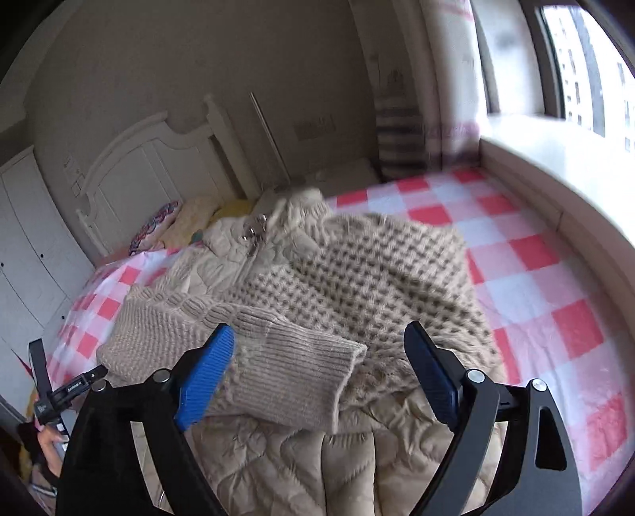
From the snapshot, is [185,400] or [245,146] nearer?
[185,400]

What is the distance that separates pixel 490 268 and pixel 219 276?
338 millimetres

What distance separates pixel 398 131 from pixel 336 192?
293 millimetres

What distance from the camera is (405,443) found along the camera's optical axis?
0.113 m

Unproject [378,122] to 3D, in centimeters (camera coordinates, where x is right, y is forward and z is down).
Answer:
(19.5, 69.5, -47.0)

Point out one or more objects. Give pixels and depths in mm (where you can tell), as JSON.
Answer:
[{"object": "sweater", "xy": [357, 278], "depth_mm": 213}, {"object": "window ledge", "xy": [556, 167]}, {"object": "ribbed sleeve cuff", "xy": [302, 377]}]

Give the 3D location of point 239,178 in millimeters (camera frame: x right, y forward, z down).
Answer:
(-367, 1048, -403)

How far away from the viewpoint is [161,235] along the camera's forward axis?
3.029ft

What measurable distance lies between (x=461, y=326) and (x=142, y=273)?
0.612 m

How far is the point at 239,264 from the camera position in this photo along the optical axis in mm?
338

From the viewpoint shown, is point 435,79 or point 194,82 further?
point 194,82

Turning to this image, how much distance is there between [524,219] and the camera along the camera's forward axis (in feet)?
0.798

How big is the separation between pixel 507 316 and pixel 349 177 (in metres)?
0.793

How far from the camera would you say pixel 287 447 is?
129 millimetres

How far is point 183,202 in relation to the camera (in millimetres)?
1094

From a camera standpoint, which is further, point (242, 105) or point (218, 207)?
point (218, 207)

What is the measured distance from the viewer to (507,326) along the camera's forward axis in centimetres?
16.4

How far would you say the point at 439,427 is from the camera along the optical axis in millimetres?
112
